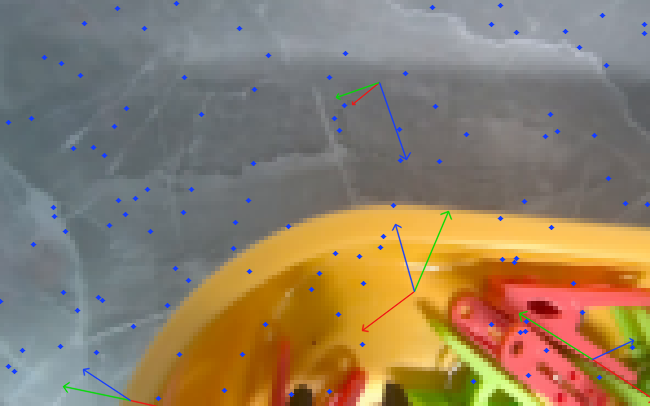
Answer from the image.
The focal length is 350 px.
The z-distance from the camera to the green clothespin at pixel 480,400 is 10.4 cm.
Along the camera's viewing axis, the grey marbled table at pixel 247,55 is 12.4 cm out.
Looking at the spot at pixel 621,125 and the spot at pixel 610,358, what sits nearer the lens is the spot at pixel 610,358.
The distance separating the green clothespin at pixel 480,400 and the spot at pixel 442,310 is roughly 2.7 cm.
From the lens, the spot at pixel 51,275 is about 12.8 cm away.
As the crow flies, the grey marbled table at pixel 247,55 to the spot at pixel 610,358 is 14.9 cm.
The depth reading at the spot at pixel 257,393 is 11.5 cm.
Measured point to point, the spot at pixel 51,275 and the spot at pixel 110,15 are 8.6 cm apart.
